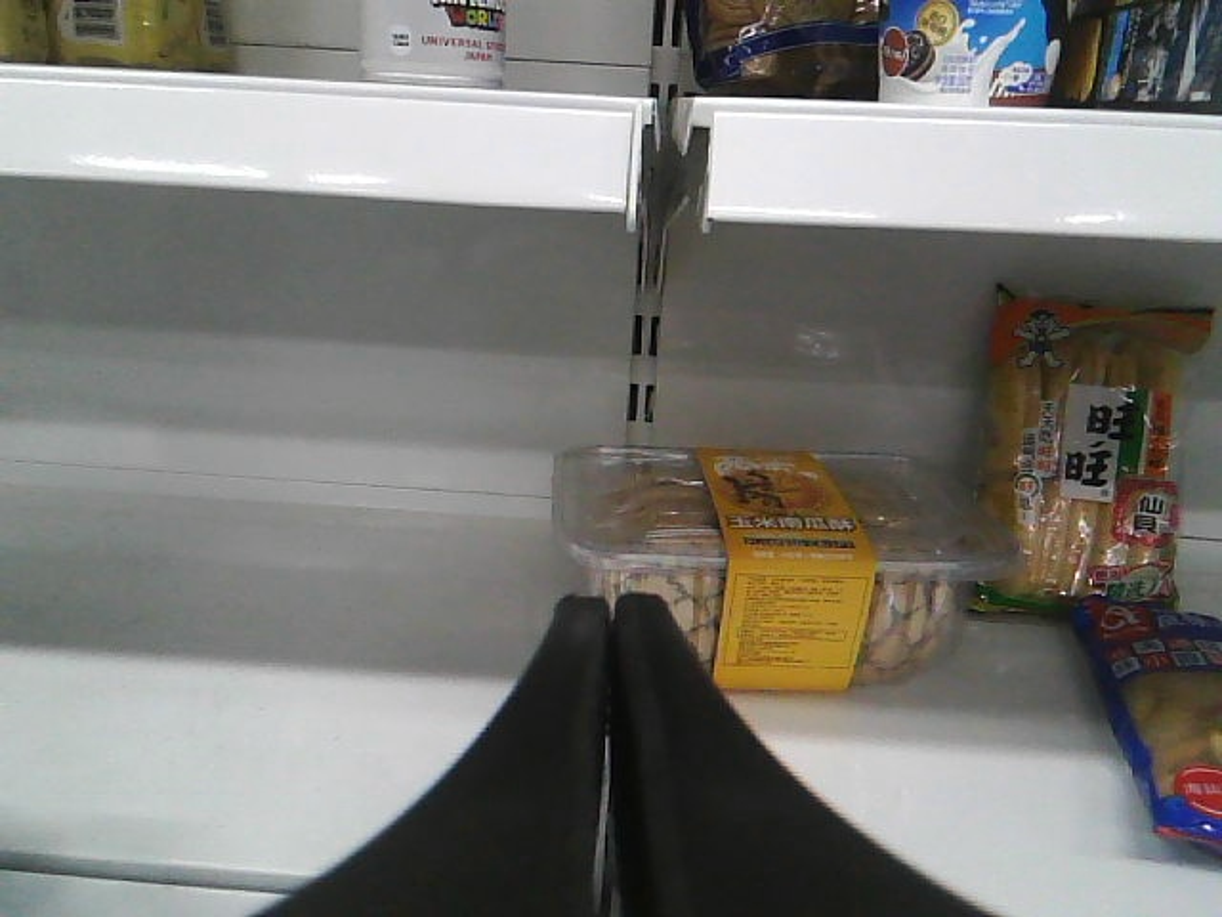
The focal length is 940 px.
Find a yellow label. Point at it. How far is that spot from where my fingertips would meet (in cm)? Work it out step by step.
Where the fingertips would meet: pixel (612, 664), depth ≈ 12.0 cm
Yellow label: pixel (799, 574), depth ≈ 45.5 cm
Forward = object depth − fingertip depth = 45.5 − 12.0 = 33.5 cm
Right of the fingertips ≈ 9.0 cm
Down from the fingertips ≈ 4.0 cm
Straight-line distance = √(forward² + right² + down²) = √(33.5² + 9.0² + 4.0²) = 34.9 cm
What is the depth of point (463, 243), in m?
0.631
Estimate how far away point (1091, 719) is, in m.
0.494
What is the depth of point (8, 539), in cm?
63.1
